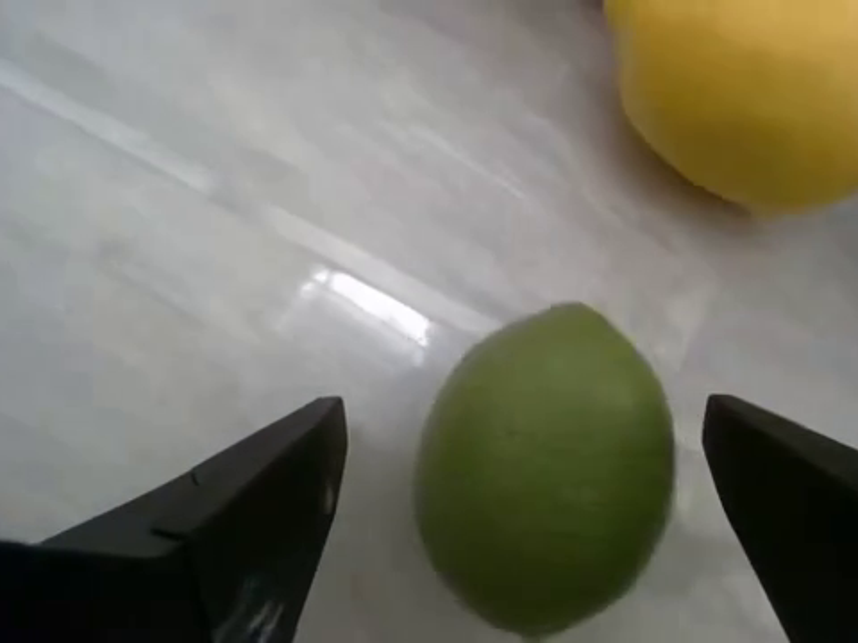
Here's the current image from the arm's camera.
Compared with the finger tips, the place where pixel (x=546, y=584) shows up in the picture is lower.
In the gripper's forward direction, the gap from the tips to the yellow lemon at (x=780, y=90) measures 31 mm.
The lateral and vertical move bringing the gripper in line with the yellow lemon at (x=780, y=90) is 53 mm to the right and 59 mm up.
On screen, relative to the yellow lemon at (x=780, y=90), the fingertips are lower.
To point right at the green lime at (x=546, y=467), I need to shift 3 mm to the right and 2 mm down.
